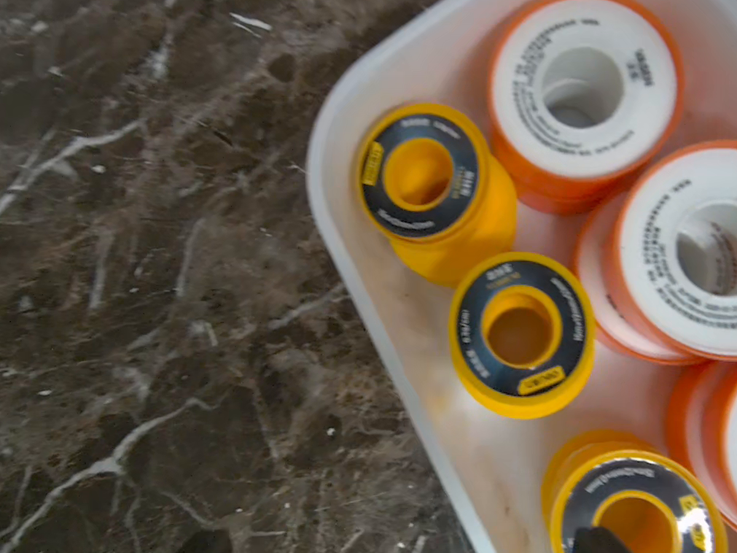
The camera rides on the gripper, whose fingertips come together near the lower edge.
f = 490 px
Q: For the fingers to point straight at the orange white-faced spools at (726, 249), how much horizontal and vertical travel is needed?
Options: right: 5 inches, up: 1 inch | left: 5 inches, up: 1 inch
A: right: 5 inches, up: 1 inch
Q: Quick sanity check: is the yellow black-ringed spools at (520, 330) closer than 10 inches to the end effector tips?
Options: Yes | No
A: Yes
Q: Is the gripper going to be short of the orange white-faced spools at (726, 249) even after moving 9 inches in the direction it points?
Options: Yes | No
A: No
